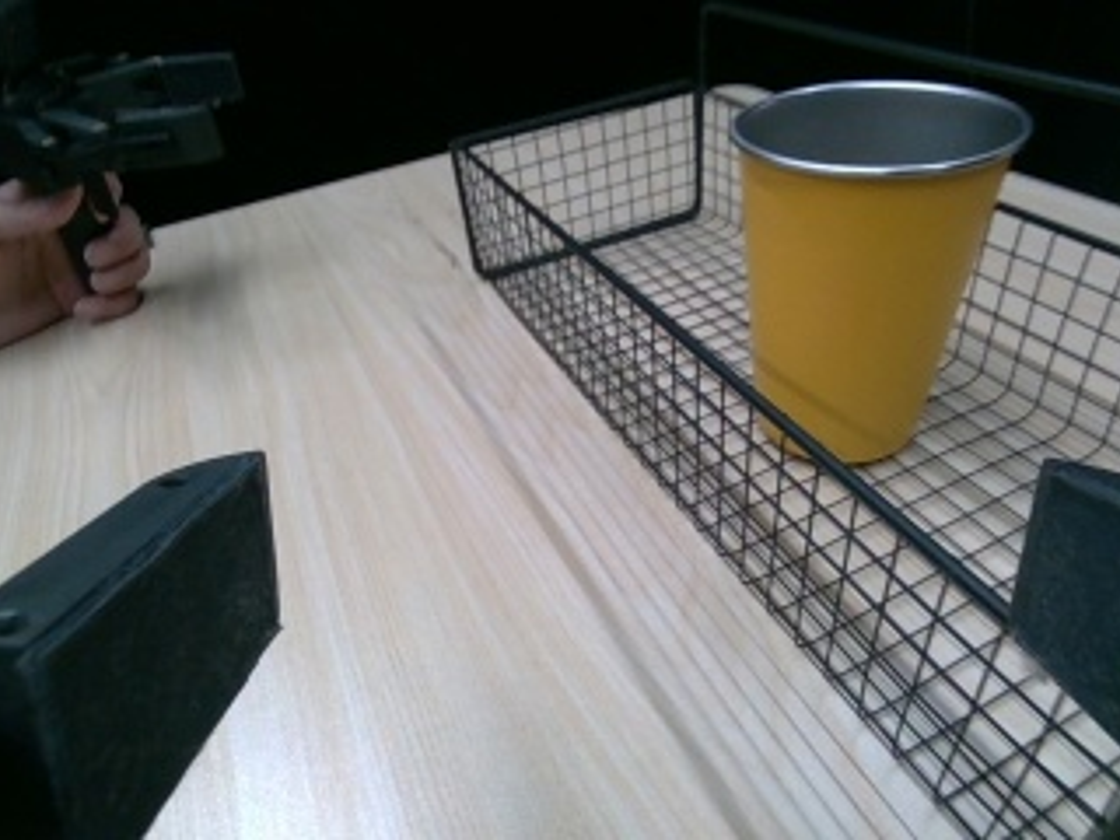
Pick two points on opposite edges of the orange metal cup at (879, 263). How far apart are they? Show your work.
True span ≈ 7.1 cm
Endpoints: (743, 210), (962, 295)
Span in pixels = √((962 - 743)² + (295 - 210)²) = 235 px
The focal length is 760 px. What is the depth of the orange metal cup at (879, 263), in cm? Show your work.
Depth = focal length × true span / span in pixels = 760 × 7.1 / 235 = 23.0 cm
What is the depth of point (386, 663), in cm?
23.2
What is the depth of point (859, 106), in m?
0.263
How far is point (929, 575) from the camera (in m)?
0.236
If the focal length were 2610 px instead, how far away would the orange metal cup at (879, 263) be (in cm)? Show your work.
Depth = focal length × true span / span in pixels = 2610 × 7.1 / 235 = 78.9 cm
